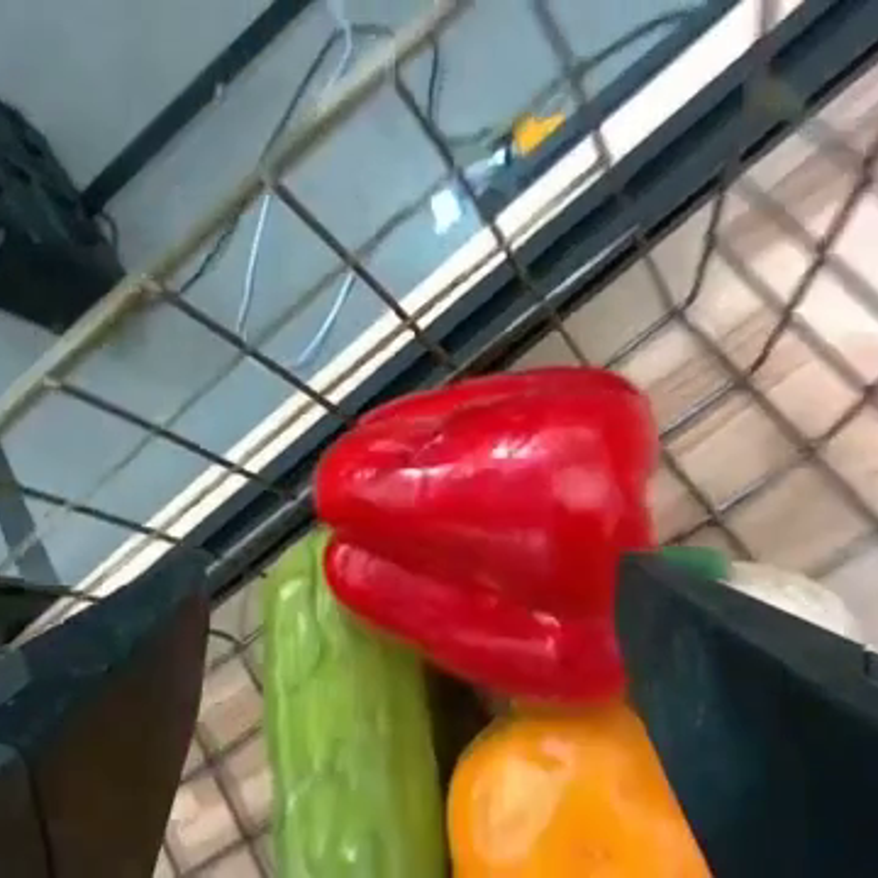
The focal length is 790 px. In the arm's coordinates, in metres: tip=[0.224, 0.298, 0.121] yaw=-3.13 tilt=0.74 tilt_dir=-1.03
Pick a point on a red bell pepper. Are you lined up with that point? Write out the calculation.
Red bell pepper: pixel (496, 523)
Spot straight below the gripper: (508, 608)
Offset right in the picture ≈ 0.000 m
Offset up in the picture ≈ 0.016 m
Picture right, in the arm's axes = (cos(yaw), sin(yaw)) = (cos(-3.13), sin(-3.13)) = (-1.000, -0.012)
Picture up, in the arm's axes = (-sin(yaw), cos(yaw)) = (0.012, -1.000)
Move = offset right · picture right + offset up · picture up = 0.000 · (-1.000, -0.012) + 0.016 · (0.012, -1.000) = (0.000, -0.016) m
Goal = tip + move = (0.224, 0.298) + (0.000, -0.016) = (0.224, 0.282) m
Length of the move = √(0.000² + (-0.016)²) = 0.016 m
Lined up (within 0.02 m)? 0.016 < 0.02, so yes
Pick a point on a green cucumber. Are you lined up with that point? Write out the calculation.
Green cucumber: pixel (342, 718)
Spot straight below the gripper: (508, 608)
Offset right in the picture ≈ -0.048 m
Offset up in the picture ≈ -0.022 m
Picture right, in the arm's axes = (cos(yaw), sin(yaw)) = (cos(-3.13), sin(-3.13)) = (-1.000, -0.012)
Picture up, in the arm's axes = (-sin(yaw), cos(yaw)) = (0.012, -1.000)
Move = offset right · picture right + offset up · picture up = -0.048 · (-1.000, -0.012) + (-0.022) · (0.012, -1.000) = (0.048, 0.023) m
Goal = tip + move = (0.224, 0.298) + (0.048, 0.023) = (0.272, 0.321) m
Length of the move = √(0.048² + 0.023²) = 0.053 m
Lined up (within 0.02 m)? 0.053 ≥ 0.02, so no
